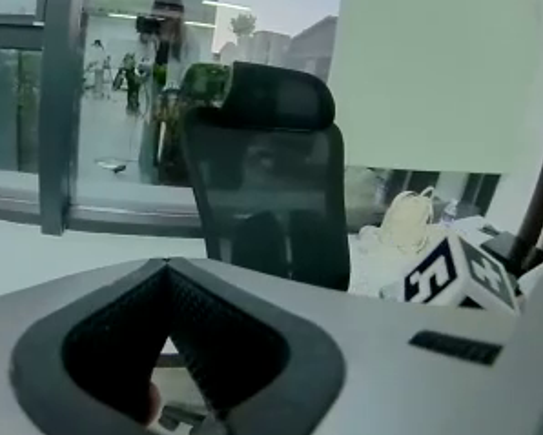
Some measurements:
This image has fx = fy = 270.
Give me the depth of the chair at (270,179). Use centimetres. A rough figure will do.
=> approx. 74 centimetres
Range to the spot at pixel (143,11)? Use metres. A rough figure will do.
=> approx. 0.59 metres
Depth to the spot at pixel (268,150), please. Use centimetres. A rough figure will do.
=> approx. 74 centimetres
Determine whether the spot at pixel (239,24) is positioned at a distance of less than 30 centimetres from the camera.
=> no
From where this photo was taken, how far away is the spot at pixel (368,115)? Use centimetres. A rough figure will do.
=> approx. 101 centimetres
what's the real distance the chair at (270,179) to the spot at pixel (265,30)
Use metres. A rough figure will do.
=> approx. 0.48 metres
